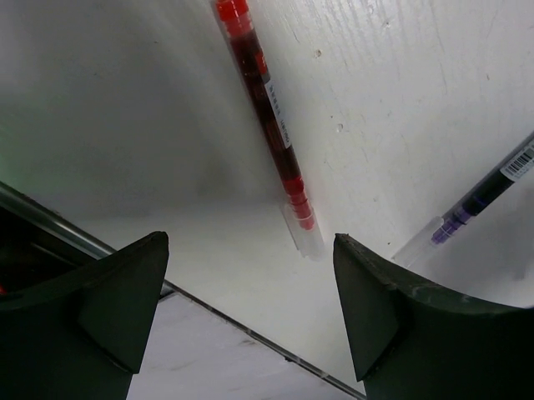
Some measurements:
- In the direction the gripper is pointing, how far off is the red pen located at [234, 16]? Roughly is fine.
- 3 cm.
